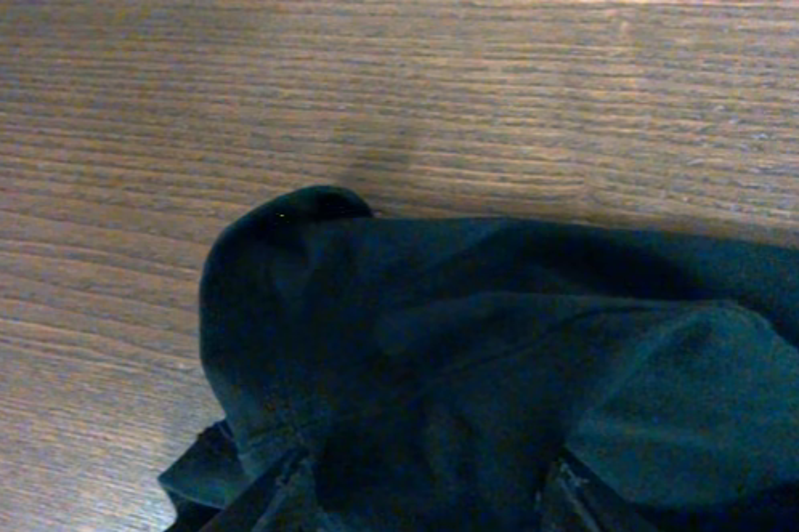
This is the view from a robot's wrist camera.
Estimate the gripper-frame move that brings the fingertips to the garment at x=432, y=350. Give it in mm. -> Shift 1 millimeter to the right, 13 millimeters up and 22 millimeters forward.
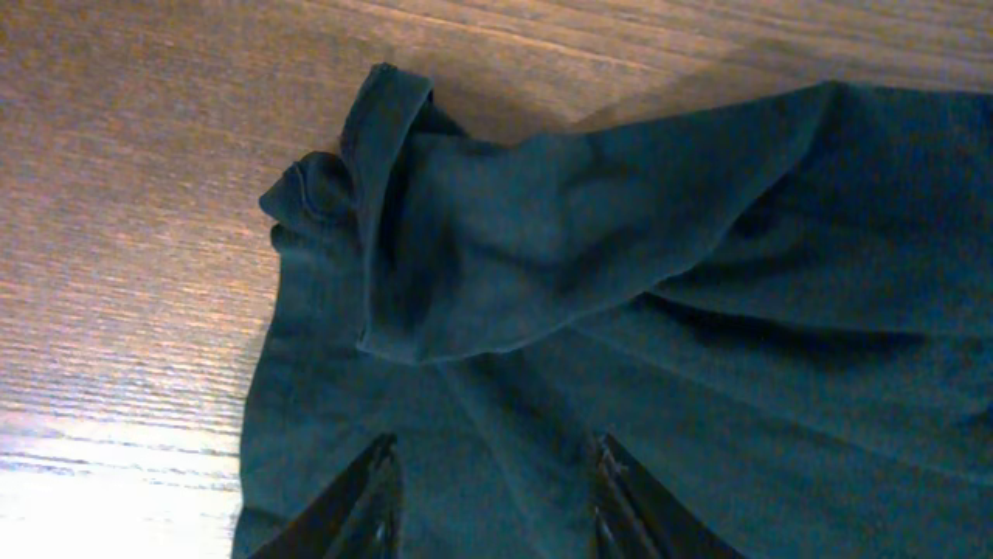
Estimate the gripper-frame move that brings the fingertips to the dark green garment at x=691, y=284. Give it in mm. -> Shift 62 millimeters to the right, 1 millimeter up and 72 millimeters forward.
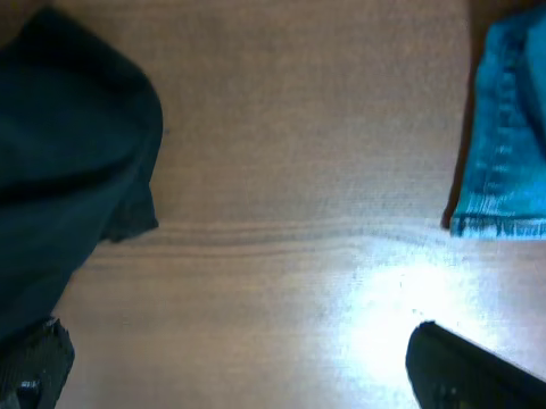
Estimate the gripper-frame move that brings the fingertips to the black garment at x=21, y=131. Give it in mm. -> Shift 111 millimeters to the left, 28 millimeters up and 111 millimeters forward.
